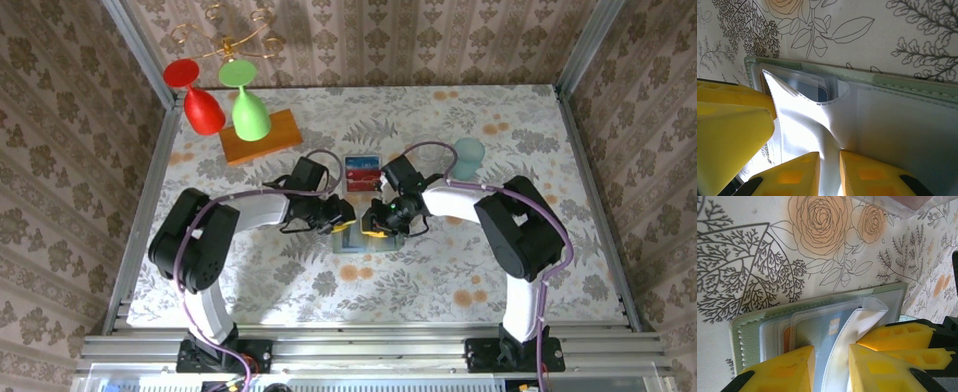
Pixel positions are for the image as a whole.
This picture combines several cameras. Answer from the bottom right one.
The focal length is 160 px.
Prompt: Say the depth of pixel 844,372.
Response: 13.6 cm

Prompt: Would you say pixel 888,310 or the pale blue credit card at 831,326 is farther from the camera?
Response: Pixel 888,310

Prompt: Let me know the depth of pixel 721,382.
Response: 7.5 cm

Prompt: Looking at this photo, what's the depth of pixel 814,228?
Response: 8.0 cm

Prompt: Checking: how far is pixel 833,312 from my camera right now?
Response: 10.5 cm

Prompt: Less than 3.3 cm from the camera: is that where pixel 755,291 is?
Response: No

